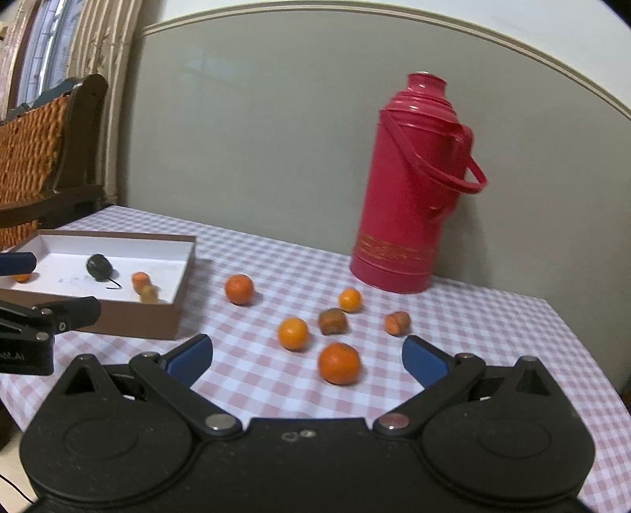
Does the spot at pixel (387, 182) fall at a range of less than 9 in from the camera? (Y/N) N.
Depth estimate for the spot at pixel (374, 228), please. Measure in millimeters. Approximately 470 mm.
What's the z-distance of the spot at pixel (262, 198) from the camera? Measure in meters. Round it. Approximately 0.64 m.
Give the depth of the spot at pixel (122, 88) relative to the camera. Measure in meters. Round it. Approximately 0.60 m.
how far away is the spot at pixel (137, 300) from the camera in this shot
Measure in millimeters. Approximately 337 mm.
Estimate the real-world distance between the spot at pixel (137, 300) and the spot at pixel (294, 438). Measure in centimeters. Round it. Approximately 36 cm.
